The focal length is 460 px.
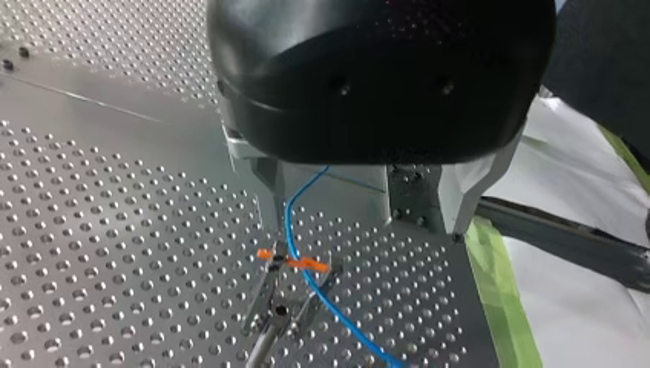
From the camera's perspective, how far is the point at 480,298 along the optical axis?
468 mm

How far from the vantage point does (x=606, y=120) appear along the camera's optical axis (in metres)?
0.974

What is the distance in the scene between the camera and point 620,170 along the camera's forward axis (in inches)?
33.13

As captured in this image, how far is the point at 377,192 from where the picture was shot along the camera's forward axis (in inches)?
21.06

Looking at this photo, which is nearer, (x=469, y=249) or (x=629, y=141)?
(x=469, y=249)

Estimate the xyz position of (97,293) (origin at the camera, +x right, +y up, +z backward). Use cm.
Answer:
(-16.6, -6.8, -33.3)

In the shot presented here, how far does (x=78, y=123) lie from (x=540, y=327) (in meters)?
0.494

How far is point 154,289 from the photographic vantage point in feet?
1.153

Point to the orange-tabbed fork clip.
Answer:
(315,264)

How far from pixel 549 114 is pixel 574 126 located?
53 mm

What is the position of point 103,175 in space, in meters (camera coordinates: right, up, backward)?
(-0.200, 0.020, -0.412)

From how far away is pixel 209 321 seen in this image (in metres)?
0.348

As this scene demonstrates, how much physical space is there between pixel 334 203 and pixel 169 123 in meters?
0.194

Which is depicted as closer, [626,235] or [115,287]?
[115,287]

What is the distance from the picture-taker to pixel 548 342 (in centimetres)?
45.6

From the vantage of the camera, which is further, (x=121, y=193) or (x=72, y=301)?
(x=121, y=193)

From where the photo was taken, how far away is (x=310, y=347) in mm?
361

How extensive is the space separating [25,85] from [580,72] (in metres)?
0.994
